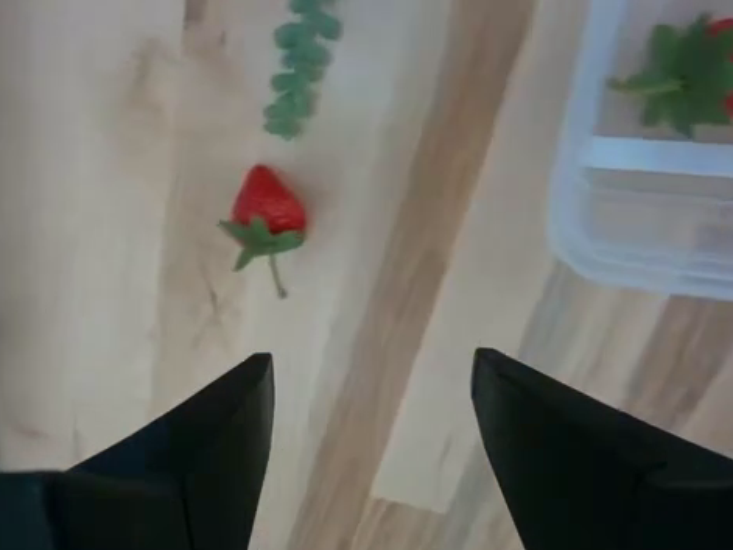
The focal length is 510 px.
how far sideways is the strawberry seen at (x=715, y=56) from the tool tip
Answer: 0.115 m right
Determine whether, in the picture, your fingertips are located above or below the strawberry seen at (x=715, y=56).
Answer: below
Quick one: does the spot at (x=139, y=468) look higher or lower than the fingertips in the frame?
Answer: lower
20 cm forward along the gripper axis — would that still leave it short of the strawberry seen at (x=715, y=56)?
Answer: no
